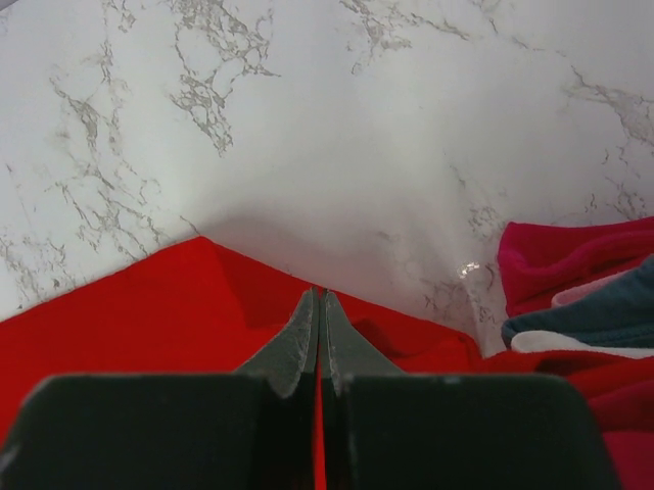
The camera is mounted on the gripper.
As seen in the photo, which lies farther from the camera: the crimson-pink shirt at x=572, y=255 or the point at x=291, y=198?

The point at x=291, y=198.

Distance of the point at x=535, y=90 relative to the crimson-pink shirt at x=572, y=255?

Approx. 84mm.

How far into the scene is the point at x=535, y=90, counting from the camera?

Approx. 198mm.

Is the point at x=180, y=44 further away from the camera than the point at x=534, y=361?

Yes.

